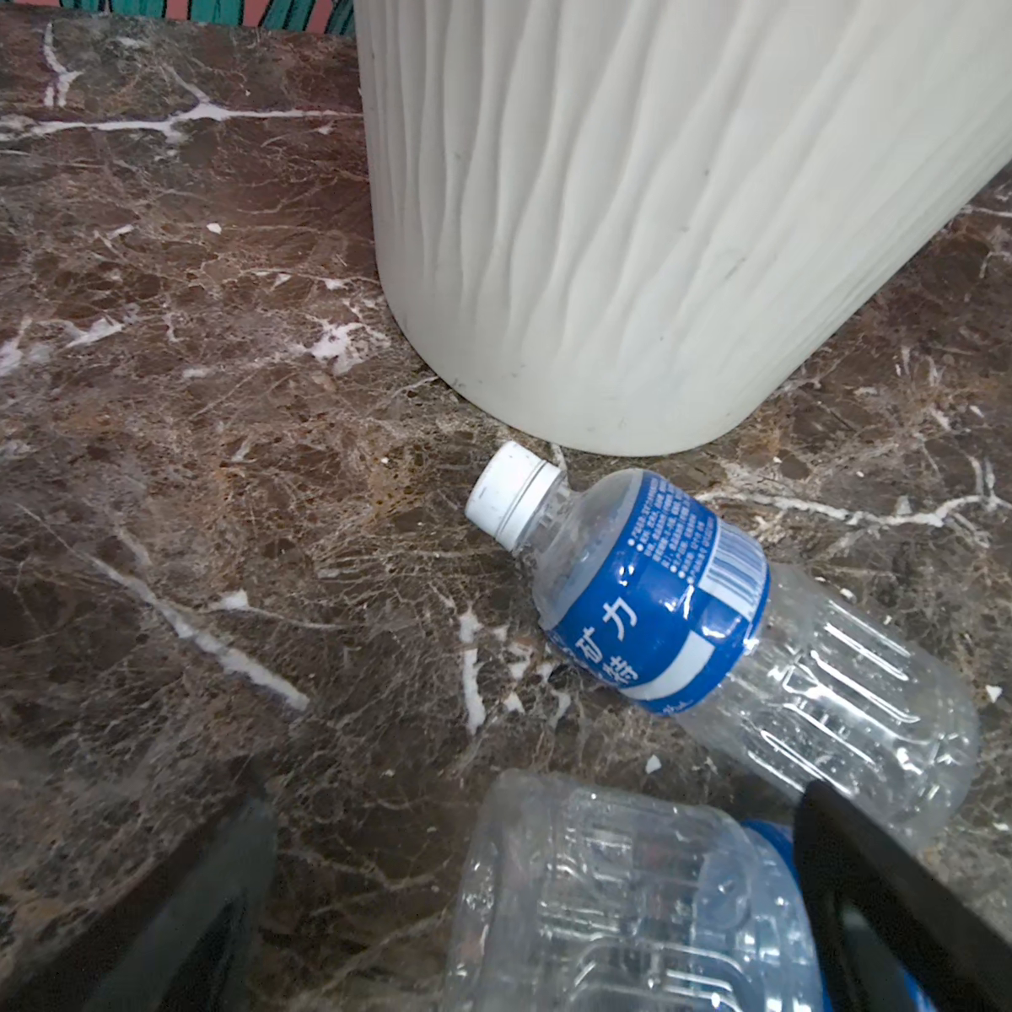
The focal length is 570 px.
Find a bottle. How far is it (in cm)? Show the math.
Position in the image: (712, 634)
Endpoints: (670, 715), (770, 564)
Span in pixels = √((770 - 670)² + (715 - 564)²) = 181 px
True span ≈ 5.1 cm
Depth = focal length · true span / span in pixels = 570 · 5.1 / 181 = 16.1 cm
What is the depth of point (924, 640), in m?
0.24
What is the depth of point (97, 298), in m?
0.23
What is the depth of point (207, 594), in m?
0.19
